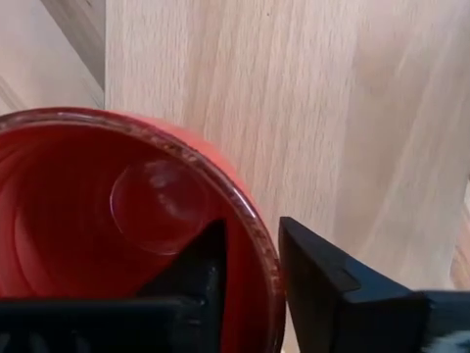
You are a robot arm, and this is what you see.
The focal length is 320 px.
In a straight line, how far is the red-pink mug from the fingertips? 7.6 centimeters
